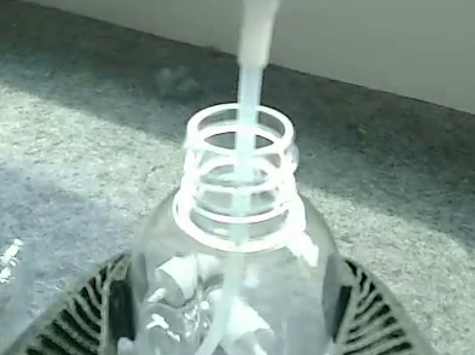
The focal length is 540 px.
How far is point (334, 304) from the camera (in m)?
0.11
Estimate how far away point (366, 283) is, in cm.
11.2
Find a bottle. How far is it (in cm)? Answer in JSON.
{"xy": [233, 284], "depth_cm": 11.4}
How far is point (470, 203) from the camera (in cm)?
34.6
